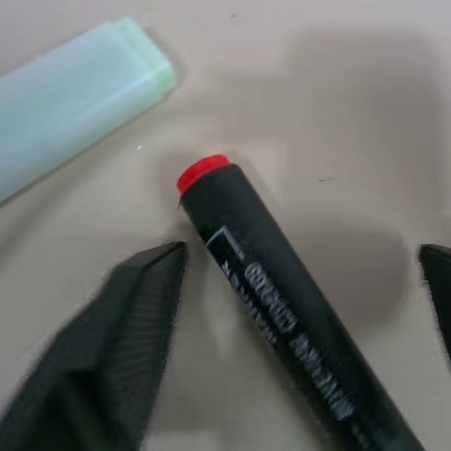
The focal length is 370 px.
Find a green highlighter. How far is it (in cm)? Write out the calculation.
Location: (54, 106)
Edges: (28, 63), (83, 149)
Apparent size = √((83 - 28)² + (149 - 63)²) = 102 px
Real size ≈ 2.7 cm
Depth = focal length · real size / apparent size = 370 · 2.7 / 102 = 9.8 cm
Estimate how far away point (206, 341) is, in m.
0.097
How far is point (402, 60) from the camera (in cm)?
11.9
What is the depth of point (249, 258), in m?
0.090
